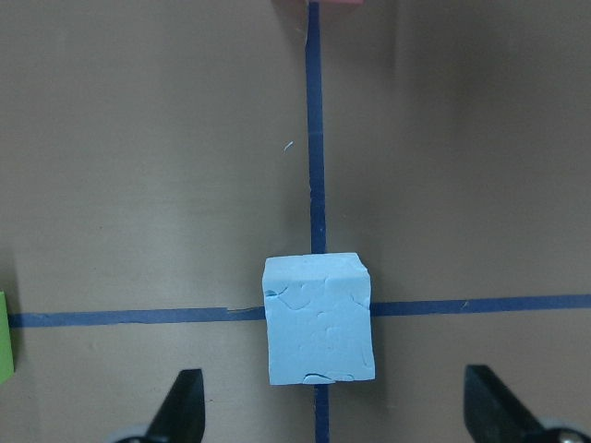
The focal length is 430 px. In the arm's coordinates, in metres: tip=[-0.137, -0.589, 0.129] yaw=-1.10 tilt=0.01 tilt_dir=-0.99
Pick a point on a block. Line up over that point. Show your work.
Block: pixel (317, 293)
Where the gripper would land: (320, 313)
Gap right in the picture: about -0.001 m
Gap up in the picture: about 0.012 m
Picture right, in the arm's axes = (cos(yaw), sin(yaw)) = (cos(-1.10), sin(-1.10)) = (0.454, -0.891)
Picture up, in the arm's axes = (-sin(yaw), cos(yaw)) = (0.891, 0.454)
Move = gap right * picture right + gap up * picture up = -0.001 * (0.454, -0.891) + 0.012 * (0.891, 0.454) = (0.010, 0.006) m
Goal = tip + move = (-0.137, -0.589) + (0.010, 0.006) = (-0.127, -0.583) m
Length of the move = sqrt(0.010^2 + 0.006^2) = 0.012 m
Lined up to begin with (within 0.02 m)? 0.012 < 0.02, so yes
